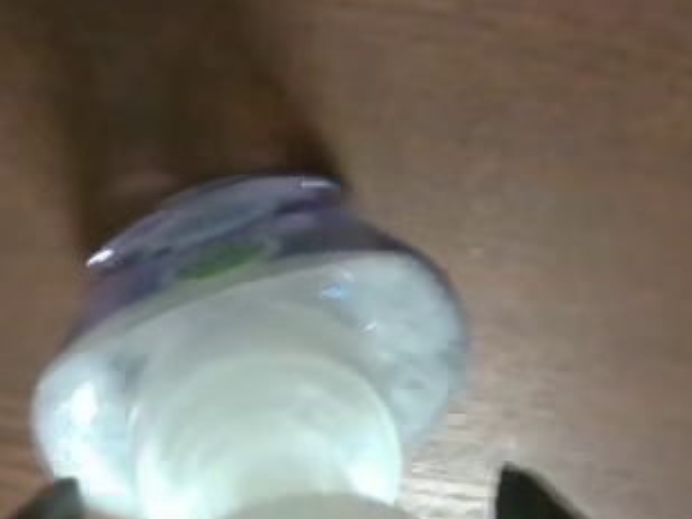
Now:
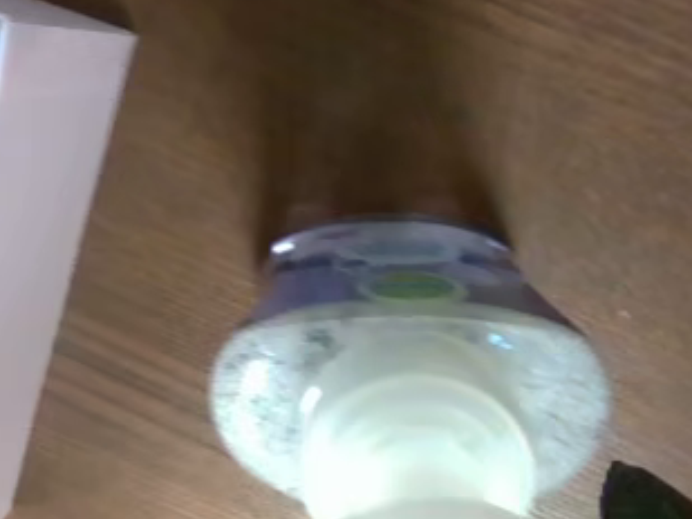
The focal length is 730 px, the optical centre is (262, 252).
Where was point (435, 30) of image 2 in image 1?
[212, 1]
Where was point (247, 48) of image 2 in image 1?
[19, 59]
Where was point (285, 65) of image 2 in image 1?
[65, 70]
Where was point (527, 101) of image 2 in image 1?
[325, 57]
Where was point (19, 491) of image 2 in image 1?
out of view
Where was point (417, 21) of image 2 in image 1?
out of view
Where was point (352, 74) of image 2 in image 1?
[138, 65]
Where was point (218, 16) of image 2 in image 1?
out of view
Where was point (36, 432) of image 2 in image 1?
out of view
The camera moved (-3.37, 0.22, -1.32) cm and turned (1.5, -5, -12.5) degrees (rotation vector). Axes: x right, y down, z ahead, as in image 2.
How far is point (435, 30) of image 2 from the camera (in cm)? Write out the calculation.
Same point in image 1: (212, 1)
Lens distortion: small
Corrected for the turn = (212, 1) rotated by (-1.5, 5, 12.5) degrees = (328, 24)
Disparity in x = 328 − 435 = -107 px
Pixels from centre = 328 − 262 = 66 px
Depth = (focal length × move right − pixels from centre × move ahead) / disparity = (730 × (-3.37) − 66 × (-1.32)) / (-107) = (-2460.1 − (-87.12)) / (-107) = -2372.98 / (-107) = 22.2 cm
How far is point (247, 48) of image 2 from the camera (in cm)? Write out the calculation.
Same point in image 1: (19, 59)
Lens distortion: small
Corrected for the turn = (19, 59) rotated by (-1.5, 5, 12.5) degrees = (133, 43)
Disparity in x = 133 − 247 = -114 px
Pixels from centre = 133 − 262 = -129 px
Depth = (focal length × move right − pixels from centre × move ahead) / disparity = (730 × (-3.37) − (-129) × (-1.32)) / (-114) = (-2460.1 − 170.28) / (-114) = -2630.38 / (-114) = 23.1 cm
